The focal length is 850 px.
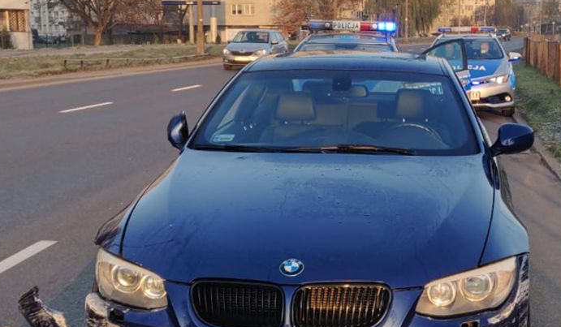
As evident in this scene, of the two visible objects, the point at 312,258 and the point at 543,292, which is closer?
the point at 312,258

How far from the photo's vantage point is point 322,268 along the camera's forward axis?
3.11 meters

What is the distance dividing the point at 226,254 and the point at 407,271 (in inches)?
26.9

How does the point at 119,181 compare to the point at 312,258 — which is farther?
the point at 119,181

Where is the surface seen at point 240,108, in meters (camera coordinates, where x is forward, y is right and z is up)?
(5.21, -0.24, 0.34)

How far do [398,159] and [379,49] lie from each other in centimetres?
993

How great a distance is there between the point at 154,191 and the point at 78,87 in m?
20.7

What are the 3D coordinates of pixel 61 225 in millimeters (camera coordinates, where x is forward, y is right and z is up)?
(7135, -1826, -522)

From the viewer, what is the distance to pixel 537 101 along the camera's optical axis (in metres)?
18.8

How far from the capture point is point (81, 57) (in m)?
38.3

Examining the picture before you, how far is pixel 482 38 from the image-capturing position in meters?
19.7

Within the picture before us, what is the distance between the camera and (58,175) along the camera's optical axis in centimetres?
958

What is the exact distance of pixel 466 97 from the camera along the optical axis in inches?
205

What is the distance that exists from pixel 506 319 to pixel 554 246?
12.2 feet

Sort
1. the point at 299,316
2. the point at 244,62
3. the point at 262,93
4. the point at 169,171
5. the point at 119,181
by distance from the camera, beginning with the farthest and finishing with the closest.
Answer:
the point at 244,62
the point at 119,181
the point at 262,93
the point at 169,171
the point at 299,316

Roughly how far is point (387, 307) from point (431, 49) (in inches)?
601

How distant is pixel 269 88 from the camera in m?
5.29

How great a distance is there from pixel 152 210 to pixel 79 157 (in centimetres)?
749

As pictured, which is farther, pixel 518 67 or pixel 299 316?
pixel 518 67

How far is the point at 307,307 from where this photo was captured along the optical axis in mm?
3079

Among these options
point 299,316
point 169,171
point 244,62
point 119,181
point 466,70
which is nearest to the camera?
point 299,316

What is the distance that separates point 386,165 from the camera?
4254 mm

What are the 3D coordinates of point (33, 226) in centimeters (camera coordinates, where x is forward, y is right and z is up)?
(712, -205, -53)
